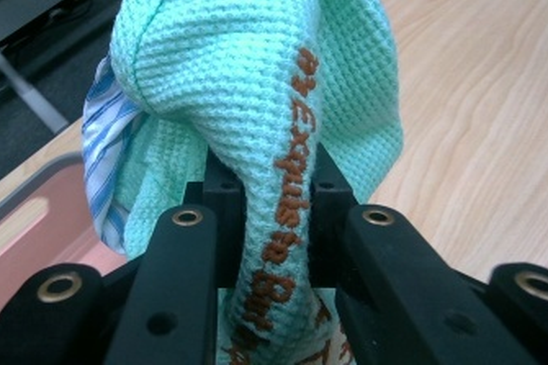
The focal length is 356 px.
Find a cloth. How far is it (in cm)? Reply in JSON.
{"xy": [251, 95], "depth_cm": 8.1}
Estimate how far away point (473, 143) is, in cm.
33.4
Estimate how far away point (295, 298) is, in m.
0.08
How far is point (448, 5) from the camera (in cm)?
44.6
